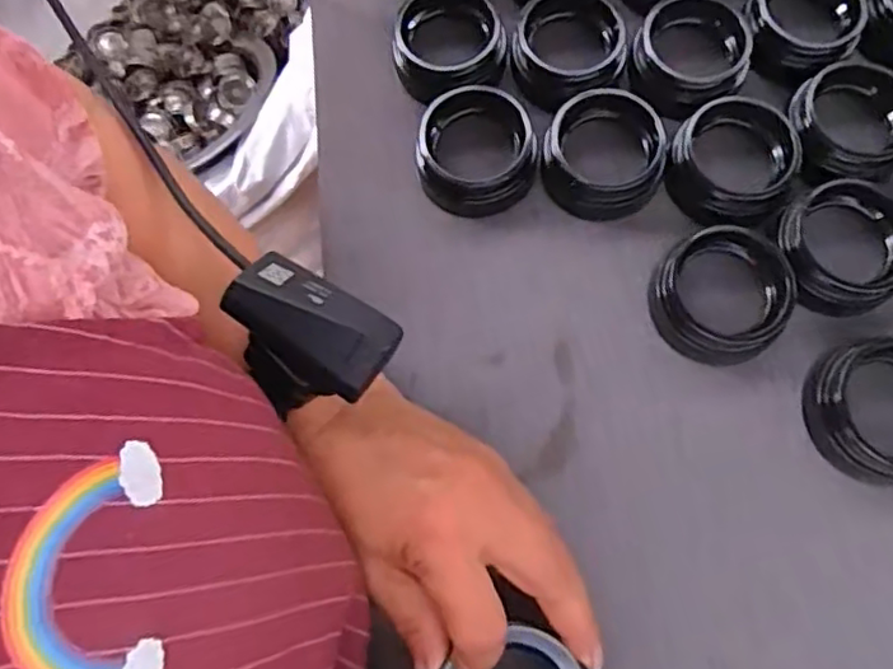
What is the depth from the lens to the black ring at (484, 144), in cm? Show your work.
Edges: (477, 86), (477, 219)
True size across the view ≈ 7.4 cm
Size in the image = 219 - 86 = 133 px
Focal length ≈ 730 px
Depth = focal length × true size / size in the image = 730 × 7.4 / 133 = 40.6 cm
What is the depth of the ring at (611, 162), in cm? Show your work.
Edges: (603, 88), (603, 221)
True size across the view ≈ 7.3 cm
Size in the image = 221 - 88 = 133 px
Depth = focal length × true size / size in the image = 730 × 7.3 / 133 = 40.1 cm
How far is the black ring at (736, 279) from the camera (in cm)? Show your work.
Edges: (647, 296), (796, 296)
True size across the view ≈ 7.4 cm
Size in the image = 796 - 647 = 149 px
Depth = focal length × true size / size in the image = 730 × 7.4 / 149 = 36.3 cm
